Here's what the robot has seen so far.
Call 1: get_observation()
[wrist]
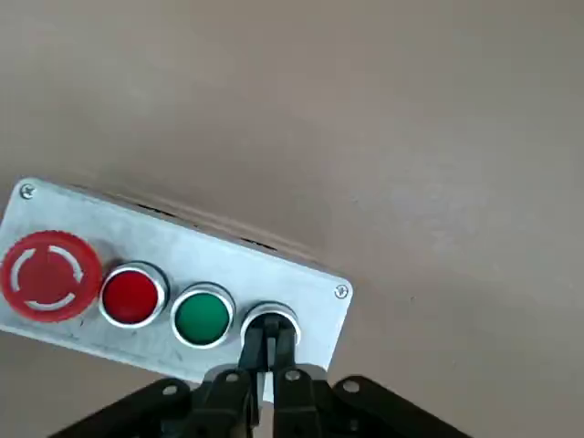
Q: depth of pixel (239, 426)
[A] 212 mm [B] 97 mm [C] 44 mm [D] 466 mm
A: B
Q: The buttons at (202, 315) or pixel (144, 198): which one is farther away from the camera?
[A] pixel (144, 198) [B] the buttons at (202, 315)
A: A
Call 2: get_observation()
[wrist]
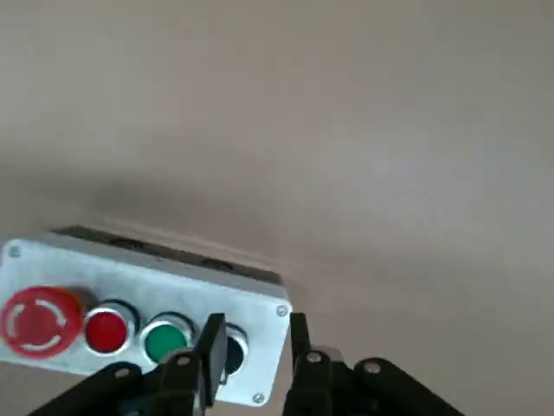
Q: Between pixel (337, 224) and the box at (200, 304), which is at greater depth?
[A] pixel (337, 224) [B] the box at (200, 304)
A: A
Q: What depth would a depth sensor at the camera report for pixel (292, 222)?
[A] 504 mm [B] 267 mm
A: B
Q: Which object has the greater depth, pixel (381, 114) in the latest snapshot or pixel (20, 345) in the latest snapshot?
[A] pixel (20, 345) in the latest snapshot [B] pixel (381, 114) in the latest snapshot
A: B
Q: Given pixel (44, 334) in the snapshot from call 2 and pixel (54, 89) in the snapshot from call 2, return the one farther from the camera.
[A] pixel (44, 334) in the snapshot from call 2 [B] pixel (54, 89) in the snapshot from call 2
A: B
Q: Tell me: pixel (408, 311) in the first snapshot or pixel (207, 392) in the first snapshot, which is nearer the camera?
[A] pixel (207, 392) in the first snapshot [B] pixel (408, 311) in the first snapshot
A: A
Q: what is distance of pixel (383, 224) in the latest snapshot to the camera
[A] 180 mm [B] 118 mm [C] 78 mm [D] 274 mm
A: D
